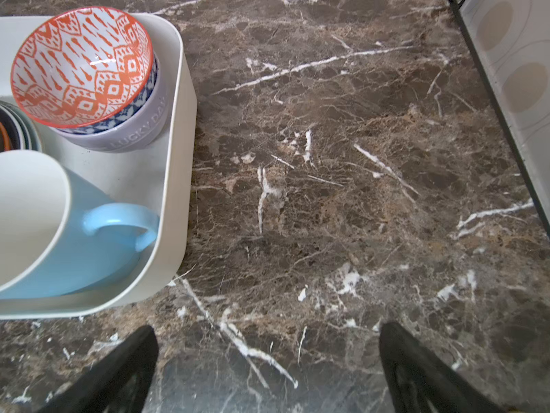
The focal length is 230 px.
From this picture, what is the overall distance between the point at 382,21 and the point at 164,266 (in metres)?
0.405

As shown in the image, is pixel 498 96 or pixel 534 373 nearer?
pixel 534 373

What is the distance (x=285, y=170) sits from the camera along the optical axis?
10.12 inches

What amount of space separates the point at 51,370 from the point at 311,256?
0.247 metres

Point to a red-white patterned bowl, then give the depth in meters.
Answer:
[82,64], 0.228 meters

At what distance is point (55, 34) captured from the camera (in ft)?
0.677

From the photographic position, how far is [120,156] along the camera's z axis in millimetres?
256

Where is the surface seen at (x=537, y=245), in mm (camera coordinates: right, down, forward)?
(262, 37, 237)

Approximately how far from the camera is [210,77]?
29.6 centimetres

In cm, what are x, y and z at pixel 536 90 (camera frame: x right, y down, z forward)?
(33.8, -14.1, 30.6)

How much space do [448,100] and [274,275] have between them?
0.952 ft

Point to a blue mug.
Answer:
(82, 243)

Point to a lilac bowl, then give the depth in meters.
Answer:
(139, 131), 0.209 meters

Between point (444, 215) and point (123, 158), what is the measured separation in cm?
35.2

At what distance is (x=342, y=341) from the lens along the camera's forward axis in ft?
0.683

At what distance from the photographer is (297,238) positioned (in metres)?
0.235

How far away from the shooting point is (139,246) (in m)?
0.179

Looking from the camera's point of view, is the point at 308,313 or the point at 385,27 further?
the point at 385,27

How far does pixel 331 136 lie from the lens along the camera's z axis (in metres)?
0.271

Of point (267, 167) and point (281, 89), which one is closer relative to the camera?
point (267, 167)
